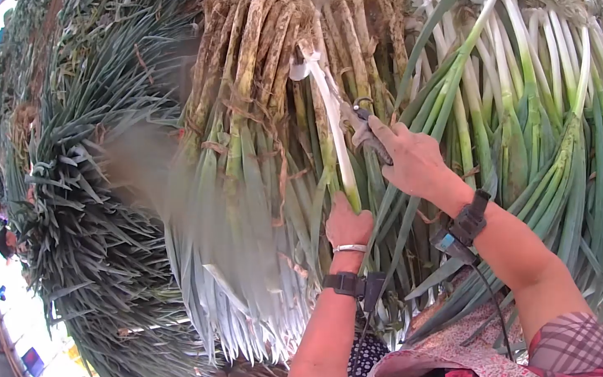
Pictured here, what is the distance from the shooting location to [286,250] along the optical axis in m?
0.578

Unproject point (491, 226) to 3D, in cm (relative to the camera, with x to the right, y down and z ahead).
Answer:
(22.5, 4.7, 24.2)

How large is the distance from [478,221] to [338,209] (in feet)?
0.785

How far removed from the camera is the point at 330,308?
34.7 cm

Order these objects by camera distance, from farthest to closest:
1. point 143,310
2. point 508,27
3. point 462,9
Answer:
1. point 143,310
2. point 462,9
3. point 508,27

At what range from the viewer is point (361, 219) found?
42.3 cm

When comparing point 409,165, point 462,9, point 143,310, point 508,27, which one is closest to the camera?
point 409,165

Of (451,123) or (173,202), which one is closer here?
(451,123)

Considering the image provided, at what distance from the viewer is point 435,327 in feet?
1.552

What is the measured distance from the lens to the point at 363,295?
0.376m

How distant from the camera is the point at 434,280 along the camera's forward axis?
43.3 cm

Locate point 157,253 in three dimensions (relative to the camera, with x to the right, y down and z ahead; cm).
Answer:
(-60.7, 26.5, 92.0)

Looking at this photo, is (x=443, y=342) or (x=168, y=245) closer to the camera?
(x=443, y=342)

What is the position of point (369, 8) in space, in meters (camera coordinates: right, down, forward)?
(0.143, -0.423, 0.475)

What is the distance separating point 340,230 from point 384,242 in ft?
0.520

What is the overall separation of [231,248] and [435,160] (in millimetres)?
413

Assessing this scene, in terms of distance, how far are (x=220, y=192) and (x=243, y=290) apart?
222 mm

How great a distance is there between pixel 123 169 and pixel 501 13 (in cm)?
123.5

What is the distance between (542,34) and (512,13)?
0.111 meters

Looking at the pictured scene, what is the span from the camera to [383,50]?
1.667 feet

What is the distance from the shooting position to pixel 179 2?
2.981 feet

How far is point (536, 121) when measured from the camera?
0.327 metres

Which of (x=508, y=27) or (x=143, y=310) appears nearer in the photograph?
(x=508, y=27)
